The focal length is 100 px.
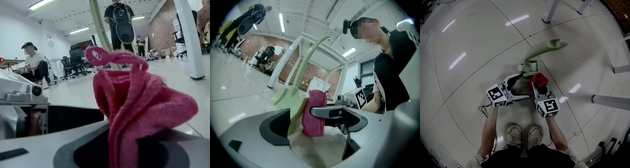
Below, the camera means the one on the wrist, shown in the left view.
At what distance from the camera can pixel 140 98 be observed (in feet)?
0.229

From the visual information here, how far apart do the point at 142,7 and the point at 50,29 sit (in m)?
4.872

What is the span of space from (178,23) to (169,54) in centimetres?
121.8

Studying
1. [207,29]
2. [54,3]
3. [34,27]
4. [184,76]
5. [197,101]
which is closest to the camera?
[197,101]

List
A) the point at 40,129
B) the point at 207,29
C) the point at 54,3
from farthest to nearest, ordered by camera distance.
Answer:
the point at 54,3, the point at 207,29, the point at 40,129

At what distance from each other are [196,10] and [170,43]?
2545 millimetres

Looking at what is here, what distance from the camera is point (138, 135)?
0.236 ft

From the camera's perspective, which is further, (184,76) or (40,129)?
(184,76)

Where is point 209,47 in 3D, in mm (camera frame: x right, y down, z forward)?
(2186, -702, 1426)

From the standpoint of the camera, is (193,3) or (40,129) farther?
(193,3)

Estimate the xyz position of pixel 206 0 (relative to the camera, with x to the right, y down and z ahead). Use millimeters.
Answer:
(2119, -1738, 1100)

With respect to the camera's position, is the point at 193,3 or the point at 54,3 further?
the point at 54,3

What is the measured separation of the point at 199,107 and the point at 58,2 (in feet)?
14.504

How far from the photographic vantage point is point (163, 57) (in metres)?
3.665

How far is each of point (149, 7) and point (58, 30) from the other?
17.064 feet

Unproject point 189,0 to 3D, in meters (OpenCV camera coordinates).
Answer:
(2.021, -2.038, 1.523)

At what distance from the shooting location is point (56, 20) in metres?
4.361

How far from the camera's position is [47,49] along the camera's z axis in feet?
14.210

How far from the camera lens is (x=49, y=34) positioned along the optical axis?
14.985ft

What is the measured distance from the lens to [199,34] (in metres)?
1.517

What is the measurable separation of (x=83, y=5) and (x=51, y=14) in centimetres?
150.2

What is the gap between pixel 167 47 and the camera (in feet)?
13.718

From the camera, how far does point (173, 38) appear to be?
11.255 feet
